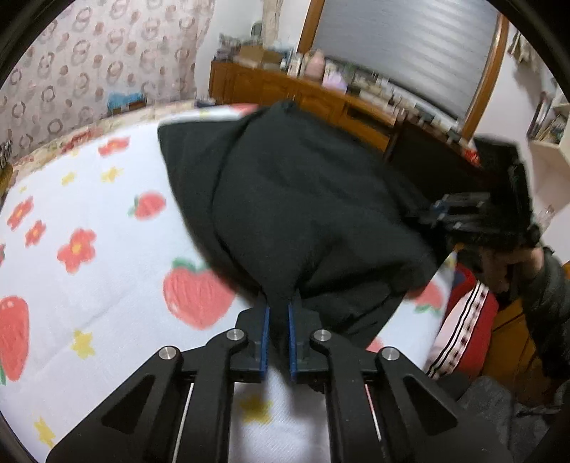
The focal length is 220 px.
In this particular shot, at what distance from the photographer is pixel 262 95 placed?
54.24 inches

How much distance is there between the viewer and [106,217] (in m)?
0.16

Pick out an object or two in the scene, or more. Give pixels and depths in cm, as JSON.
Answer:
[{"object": "wooden sideboard", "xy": [302, 92], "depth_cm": 115.7}, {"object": "white strawberry-and-flower blanket", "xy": [107, 256], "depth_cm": 13.7}, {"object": "black garment", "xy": [302, 199], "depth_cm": 17.8}]

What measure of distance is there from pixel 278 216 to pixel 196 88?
2.19 meters

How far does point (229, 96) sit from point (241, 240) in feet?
6.49

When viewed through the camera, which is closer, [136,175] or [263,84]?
[136,175]

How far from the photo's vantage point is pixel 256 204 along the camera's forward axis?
15.9 centimetres

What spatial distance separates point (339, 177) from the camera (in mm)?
222

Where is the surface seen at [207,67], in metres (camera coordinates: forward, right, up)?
(1.534, -0.664, 1.637)

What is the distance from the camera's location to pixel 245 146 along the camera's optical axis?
0.694 ft

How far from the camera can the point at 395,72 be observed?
1011 mm

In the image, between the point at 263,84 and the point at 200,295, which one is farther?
the point at 263,84

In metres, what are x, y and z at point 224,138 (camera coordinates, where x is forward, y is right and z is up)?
(0.214, -0.058, 0.108)

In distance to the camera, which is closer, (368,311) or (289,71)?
(368,311)

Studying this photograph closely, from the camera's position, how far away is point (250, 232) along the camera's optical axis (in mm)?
143

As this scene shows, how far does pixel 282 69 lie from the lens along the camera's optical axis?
1.32 m

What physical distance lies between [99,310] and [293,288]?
134 millimetres

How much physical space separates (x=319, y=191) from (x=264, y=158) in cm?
6.2
